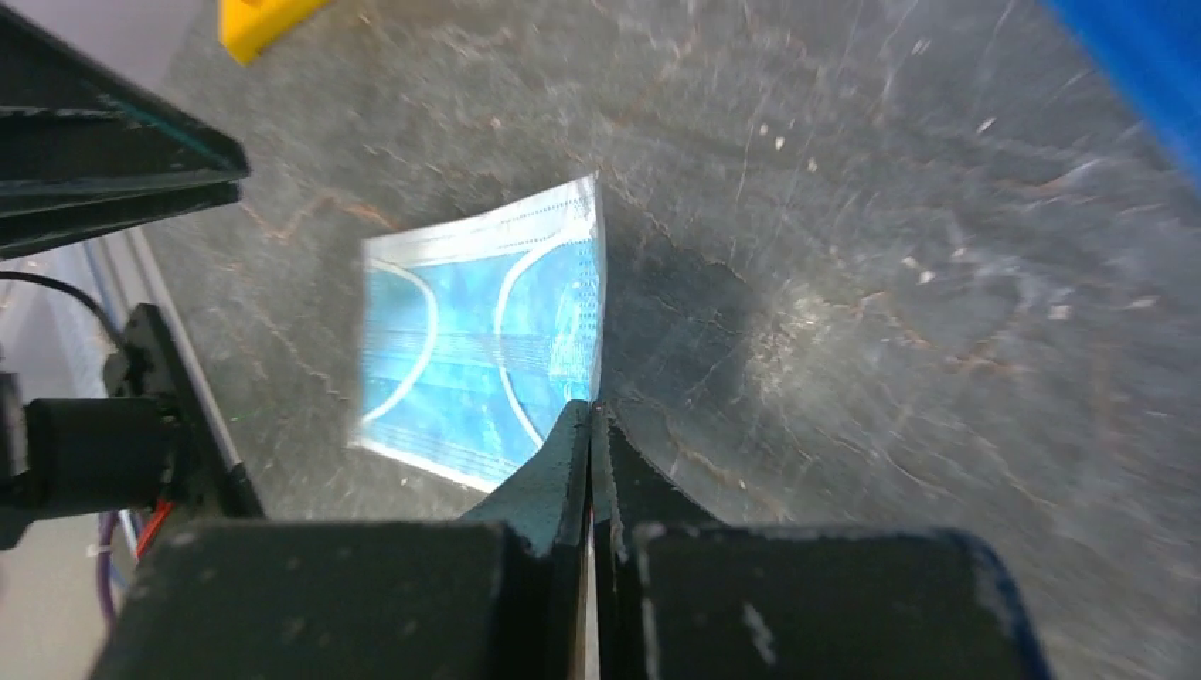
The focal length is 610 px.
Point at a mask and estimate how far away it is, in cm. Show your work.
Location: (486, 284)
Opposite edges: (475, 486), (486, 214)
Span in pixels = √((486 − 475)² + (486 − 214)²) = 272 px
True span ≈ 11.0 cm
Distance = focal length × true span ÷ span in pixels = 610 × 11.0 ÷ 272 = 24.7 cm
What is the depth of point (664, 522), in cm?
7.7
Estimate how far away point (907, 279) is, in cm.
17.0
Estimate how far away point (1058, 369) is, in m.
0.15
